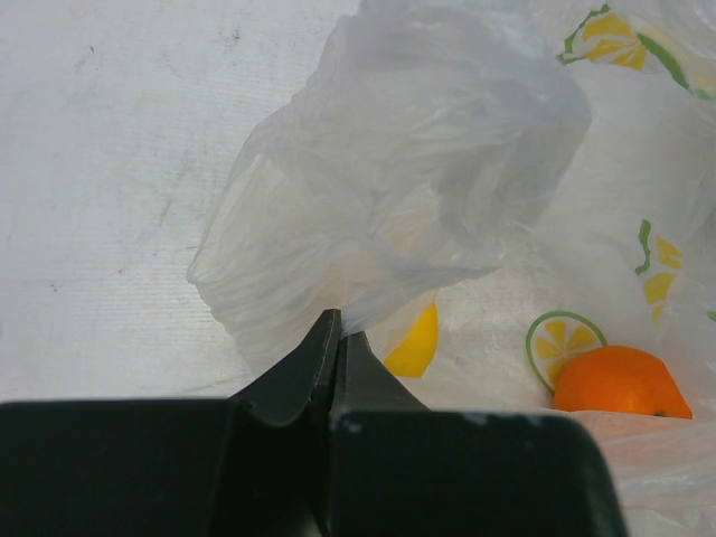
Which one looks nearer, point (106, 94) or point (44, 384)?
point (44, 384)

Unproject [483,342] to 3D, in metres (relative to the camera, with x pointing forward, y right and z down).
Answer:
(0.314, 0.091, 0.049)

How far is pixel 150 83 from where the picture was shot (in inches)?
11.76

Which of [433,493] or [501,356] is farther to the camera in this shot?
[501,356]

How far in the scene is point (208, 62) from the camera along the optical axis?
12.18 inches

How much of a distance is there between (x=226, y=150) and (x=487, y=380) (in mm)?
242

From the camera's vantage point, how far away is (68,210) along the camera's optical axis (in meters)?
0.28

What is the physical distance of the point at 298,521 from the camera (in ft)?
0.23

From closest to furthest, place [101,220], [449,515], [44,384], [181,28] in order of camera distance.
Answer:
[449,515] < [44,384] < [101,220] < [181,28]

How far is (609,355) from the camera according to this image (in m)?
0.31

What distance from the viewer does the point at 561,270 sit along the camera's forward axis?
0.34 meters

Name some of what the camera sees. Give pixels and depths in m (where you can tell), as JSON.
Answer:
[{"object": "orange ball", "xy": [619, 383], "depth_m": 0.300}, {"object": "bag", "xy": [392, 213]}]

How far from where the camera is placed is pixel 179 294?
0.915ft

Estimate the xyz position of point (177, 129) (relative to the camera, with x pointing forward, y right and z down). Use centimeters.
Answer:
(29.7, -12.1, -9.8)

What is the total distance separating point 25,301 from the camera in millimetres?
261

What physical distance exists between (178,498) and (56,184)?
313 millimetres

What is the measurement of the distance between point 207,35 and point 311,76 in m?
0.08

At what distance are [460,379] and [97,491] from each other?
0.30m
